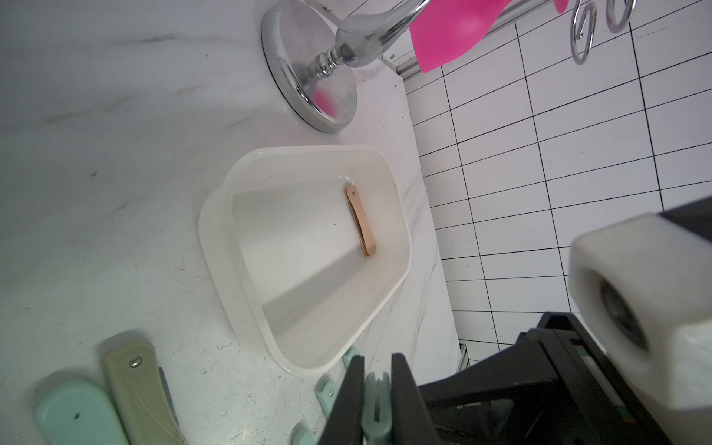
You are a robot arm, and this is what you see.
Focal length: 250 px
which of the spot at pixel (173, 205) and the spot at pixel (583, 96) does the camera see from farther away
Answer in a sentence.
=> It would be the spot at pixel (583, 96).
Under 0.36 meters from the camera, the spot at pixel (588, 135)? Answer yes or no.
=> No.
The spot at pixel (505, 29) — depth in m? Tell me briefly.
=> 0.562 meters.
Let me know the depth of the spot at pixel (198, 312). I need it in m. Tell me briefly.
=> About 0.184 meters from the camera.
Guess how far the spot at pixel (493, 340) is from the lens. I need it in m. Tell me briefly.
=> Approximately 0.657 meters.
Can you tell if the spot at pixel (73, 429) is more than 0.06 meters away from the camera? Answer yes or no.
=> Yes.
